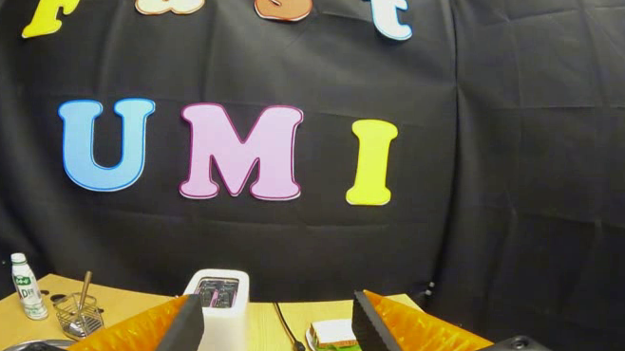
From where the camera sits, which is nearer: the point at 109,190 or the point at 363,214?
the point at 109,190

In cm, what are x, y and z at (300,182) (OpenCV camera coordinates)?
(-3.7, 2.6, 97.0)

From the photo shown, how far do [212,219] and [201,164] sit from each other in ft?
0.647

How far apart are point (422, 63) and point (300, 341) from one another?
1110 millimetres

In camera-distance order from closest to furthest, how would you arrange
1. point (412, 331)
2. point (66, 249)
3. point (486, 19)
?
1. point (412, 331)
2. point (66, 249)
3. point (486, 19)

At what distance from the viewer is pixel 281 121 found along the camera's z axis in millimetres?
941

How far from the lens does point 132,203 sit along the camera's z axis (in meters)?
0.844

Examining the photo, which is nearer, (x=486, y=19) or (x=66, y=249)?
(x=66, y=249)

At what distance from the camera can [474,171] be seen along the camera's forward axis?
1048mm

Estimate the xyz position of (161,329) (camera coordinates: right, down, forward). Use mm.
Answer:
(-59, 74, 101)

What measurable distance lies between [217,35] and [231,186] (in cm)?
56.0

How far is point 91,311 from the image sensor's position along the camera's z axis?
0.509 meters

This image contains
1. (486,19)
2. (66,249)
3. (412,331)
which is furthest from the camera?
(486,19)

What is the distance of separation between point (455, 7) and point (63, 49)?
1.596 meters

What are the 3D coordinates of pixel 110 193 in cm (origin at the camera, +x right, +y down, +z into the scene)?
(-63.1, 7.1, 82.0)

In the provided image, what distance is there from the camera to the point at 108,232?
32.37 inches

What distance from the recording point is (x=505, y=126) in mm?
938

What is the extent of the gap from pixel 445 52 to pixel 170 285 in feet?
4.689

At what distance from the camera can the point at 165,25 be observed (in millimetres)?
826

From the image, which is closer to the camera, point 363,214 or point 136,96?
point 136,96

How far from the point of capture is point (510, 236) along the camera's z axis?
2.899 ft

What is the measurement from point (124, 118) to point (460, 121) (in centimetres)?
121.1

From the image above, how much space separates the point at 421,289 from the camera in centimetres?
112.3
